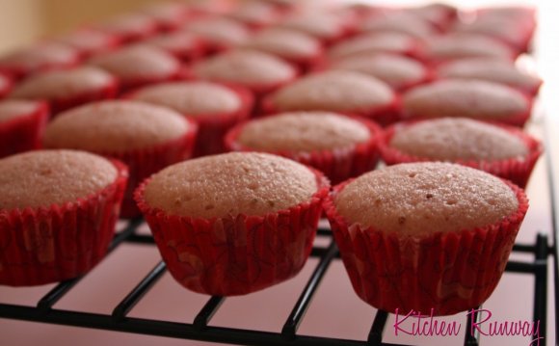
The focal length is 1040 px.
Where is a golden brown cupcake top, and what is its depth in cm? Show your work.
Location: (425, 199)
Opposite edges: (334, 200), (516, 199)
Apparent size = √((516 − 334)² + (200 − 199)²) = 182 px
Actual size ≈ 4.4 cm
Depth = focal length × actual size / apparent size = 1040 × 4.4 / 182 = 25.1 cm
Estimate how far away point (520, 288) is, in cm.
31.8
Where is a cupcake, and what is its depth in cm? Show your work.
Location: (425, 234)
Opposite edges: (334, 238), (518, 230)
Apparent size = √((518 − 334)² + (238 − 230)²) = 184 px
Actual size ≈ 4.4 cm
Depth = focal length × actual size / apparent size = 1040 × 4.4 / 184 = 24.9 cm
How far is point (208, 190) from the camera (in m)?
0.26
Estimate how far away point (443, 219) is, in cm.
24.3
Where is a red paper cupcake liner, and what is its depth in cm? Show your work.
Location: (426, 262)
Opposite edges: (345, 264), (507, 258)
Apparent size = √((507 − 345)² + (264 − 258)²) = 162 px
Actual size ≈ 3.9 cm
Depth = focal length × actual size / apparent size = 1040 × 3.9 / 162 = 25.0 cm
